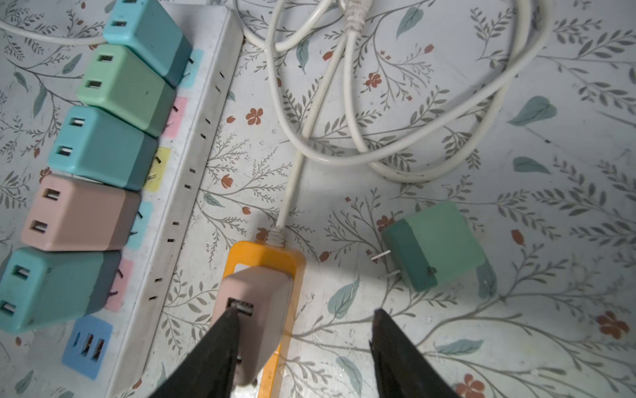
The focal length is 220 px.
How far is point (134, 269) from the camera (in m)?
0.164
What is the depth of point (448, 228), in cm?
13.7
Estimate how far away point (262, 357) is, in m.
0.102
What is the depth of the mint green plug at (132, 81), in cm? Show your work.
True span ≈ 4.0 cm
Edges: (116, 116), (143, 61)
Span in pixels = √((143 - 116)² + (116 - 61)²) = 61 px
Distance from the camera = focal length × true span / span in pixels = 220 × 4.0 / 61 = 14.4 cm
